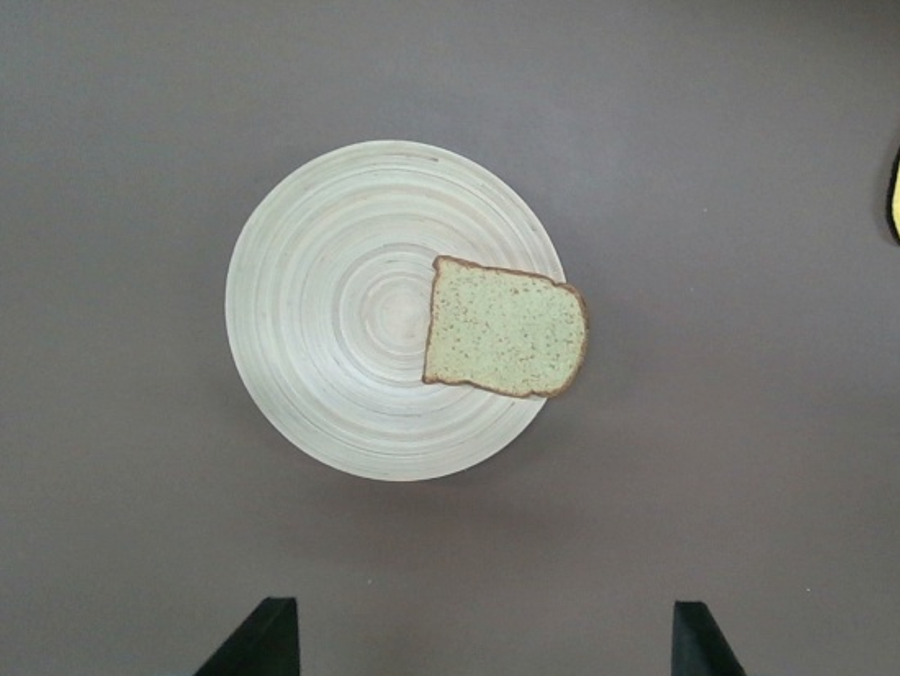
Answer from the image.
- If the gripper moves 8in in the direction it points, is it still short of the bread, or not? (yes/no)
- yes
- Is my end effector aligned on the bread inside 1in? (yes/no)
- no
